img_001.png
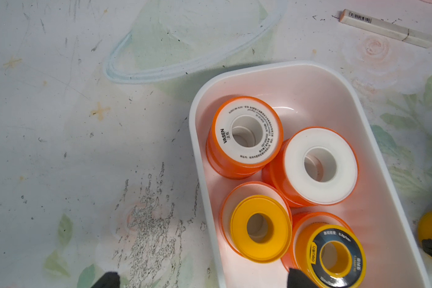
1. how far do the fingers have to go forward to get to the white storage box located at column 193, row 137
around 10.9 centimeters
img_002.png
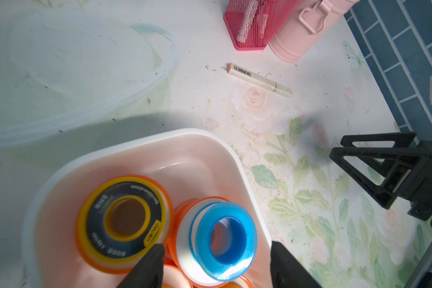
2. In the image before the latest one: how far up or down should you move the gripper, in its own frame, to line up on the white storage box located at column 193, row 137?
1.7 centimeters up
